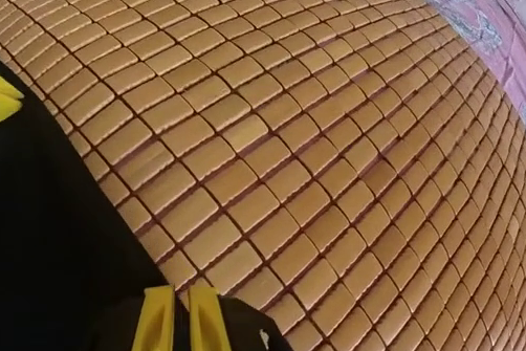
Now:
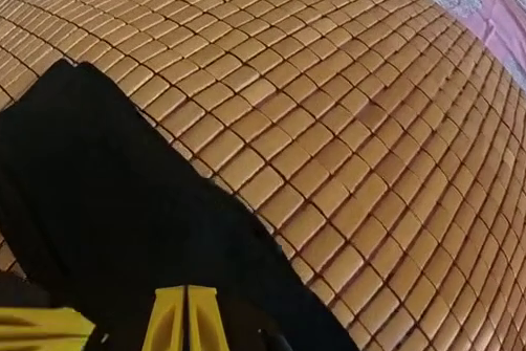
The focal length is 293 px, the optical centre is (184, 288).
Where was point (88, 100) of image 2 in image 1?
[30, 125]
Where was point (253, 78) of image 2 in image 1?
[240, 112]
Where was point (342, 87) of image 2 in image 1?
[349, 133]
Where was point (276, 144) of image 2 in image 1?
[257, 209]
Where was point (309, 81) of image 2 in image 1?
[310, 122]
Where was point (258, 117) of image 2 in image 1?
[239, 170]
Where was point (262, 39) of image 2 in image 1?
[260, 59]
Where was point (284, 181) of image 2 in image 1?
[260, 261]
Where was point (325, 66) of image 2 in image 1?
[332, 104]
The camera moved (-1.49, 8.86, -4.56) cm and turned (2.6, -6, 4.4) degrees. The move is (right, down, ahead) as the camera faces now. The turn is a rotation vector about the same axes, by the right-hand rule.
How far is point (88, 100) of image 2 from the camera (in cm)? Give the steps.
Match in image 1: (30, 125)
Lens distortion: too large to triangulate
Depth by eye ~ 28.3 cm
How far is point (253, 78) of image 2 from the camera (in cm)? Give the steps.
Match in image 1: (240, 112)
Lens distortion: too large to triangulate
Depth by eye ~ 28.3 cm
